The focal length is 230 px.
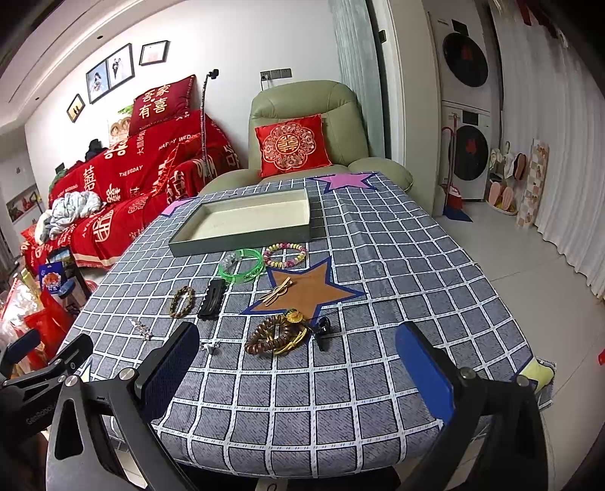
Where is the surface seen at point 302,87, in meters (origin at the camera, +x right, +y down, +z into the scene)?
(0.041, -1.160, 1.269)

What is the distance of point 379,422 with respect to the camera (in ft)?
0.54

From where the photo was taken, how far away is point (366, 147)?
1343 millimetres

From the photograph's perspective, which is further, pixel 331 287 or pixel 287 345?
pixel 331 287

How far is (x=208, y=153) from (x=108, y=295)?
1312 millimetres

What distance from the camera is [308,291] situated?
322 millimetres

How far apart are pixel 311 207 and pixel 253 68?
1.79m

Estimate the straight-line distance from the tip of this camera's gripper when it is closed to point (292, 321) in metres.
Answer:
0.14

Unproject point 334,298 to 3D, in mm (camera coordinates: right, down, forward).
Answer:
(51, 54, 304)

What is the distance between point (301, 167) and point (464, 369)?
1275mm

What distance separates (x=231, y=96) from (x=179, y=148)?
2.972 feet

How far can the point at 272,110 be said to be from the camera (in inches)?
52.57

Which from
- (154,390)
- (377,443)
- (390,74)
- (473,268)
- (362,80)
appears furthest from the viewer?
(362,80)

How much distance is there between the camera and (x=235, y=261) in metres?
0.41

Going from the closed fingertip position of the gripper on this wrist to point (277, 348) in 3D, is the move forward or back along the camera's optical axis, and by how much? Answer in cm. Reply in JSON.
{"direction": "forward", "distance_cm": 12.0}

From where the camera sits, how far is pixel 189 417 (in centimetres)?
18.2

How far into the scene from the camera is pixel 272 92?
51.68 inches

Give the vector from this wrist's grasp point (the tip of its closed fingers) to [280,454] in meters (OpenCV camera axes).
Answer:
(-0.015, 0.137, 0.021)

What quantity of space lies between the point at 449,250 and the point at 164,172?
4.865 feet

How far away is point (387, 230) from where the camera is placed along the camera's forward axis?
1.399ft

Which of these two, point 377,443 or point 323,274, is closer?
point 377,443

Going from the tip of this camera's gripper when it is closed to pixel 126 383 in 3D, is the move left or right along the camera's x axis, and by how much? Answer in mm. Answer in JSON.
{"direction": "left", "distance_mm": 59}

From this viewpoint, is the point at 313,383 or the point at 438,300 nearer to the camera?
the point at 313,383

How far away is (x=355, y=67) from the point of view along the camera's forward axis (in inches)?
45.38

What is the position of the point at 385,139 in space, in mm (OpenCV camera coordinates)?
(607, -803, 1345)

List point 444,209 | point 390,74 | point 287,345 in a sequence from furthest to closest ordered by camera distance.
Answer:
point 444,209 → point 390,74 → point 287,345

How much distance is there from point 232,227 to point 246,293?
22.8 centimetres
